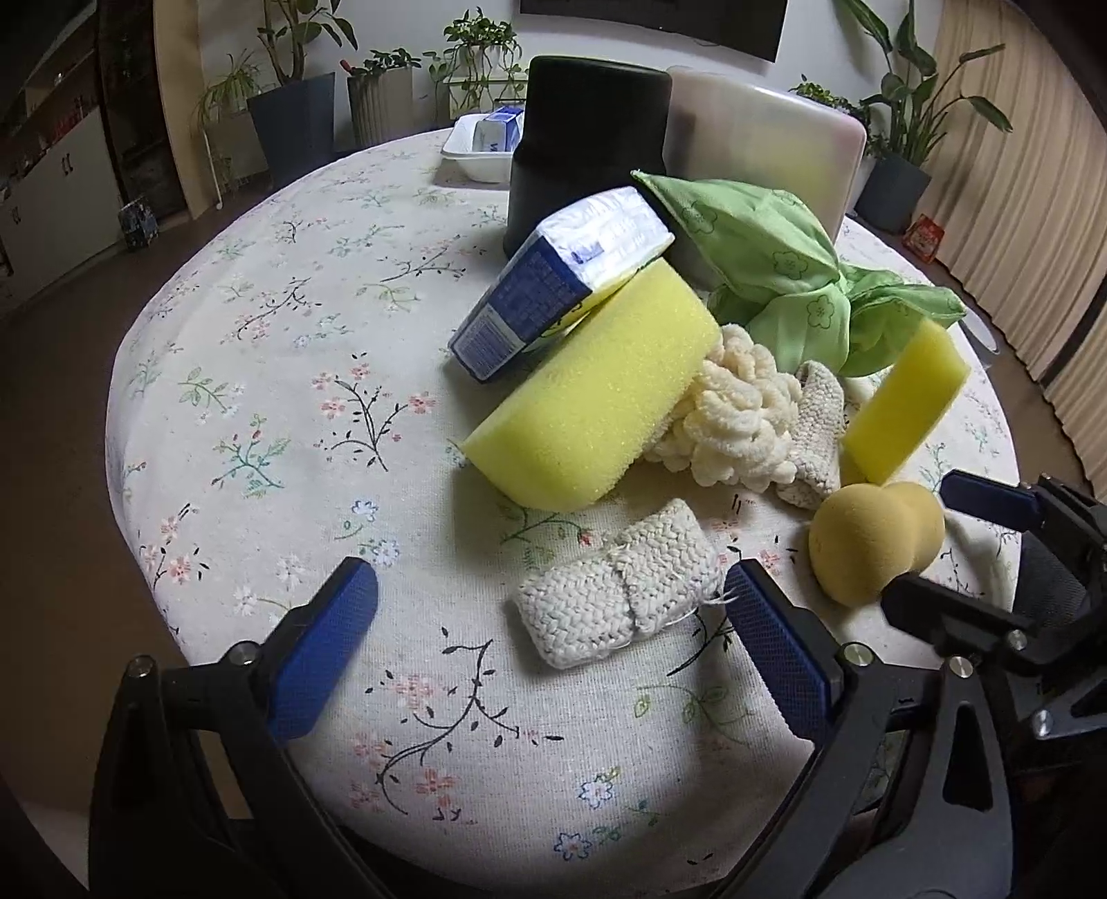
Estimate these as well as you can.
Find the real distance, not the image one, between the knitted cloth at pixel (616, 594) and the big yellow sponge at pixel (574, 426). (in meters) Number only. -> 0.043
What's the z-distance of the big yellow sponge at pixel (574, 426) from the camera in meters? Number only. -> 0.084
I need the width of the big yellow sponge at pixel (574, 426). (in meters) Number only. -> 0.027
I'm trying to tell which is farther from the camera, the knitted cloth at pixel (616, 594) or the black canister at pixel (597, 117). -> black canister
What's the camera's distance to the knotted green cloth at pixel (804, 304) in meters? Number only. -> 0.137
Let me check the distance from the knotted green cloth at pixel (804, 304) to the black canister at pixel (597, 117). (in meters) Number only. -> 0.116
